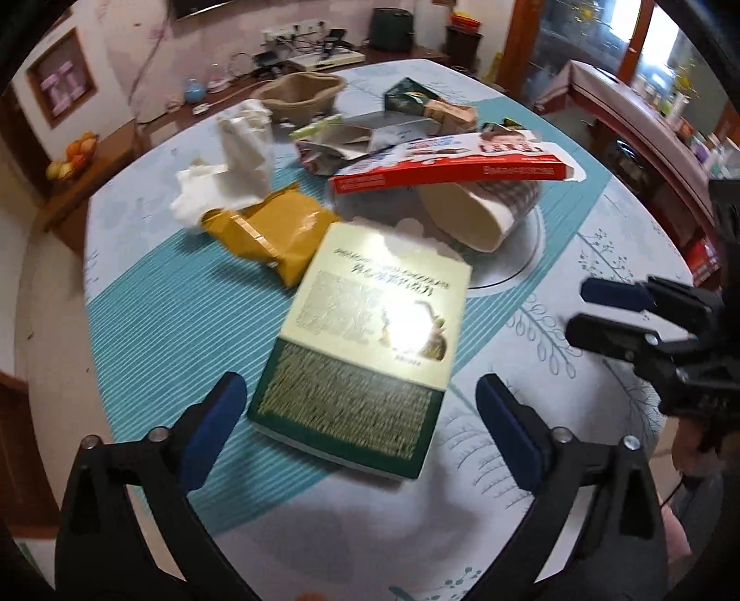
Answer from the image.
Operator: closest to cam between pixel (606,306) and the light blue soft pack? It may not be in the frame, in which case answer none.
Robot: none
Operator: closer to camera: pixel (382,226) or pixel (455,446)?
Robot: Pixel (455,446).
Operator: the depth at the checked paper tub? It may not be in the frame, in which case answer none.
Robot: About 16.7cm.
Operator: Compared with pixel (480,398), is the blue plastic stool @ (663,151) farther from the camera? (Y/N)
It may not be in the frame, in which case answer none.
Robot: none
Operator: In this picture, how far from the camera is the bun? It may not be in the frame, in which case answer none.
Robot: none
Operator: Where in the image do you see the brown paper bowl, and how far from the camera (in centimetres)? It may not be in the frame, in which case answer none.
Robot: (301,94), 31.5cm
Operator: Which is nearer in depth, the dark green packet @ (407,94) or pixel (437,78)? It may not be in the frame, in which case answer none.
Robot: The dark green packet @ (407,94).
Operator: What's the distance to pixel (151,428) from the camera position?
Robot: About 14.8cm.
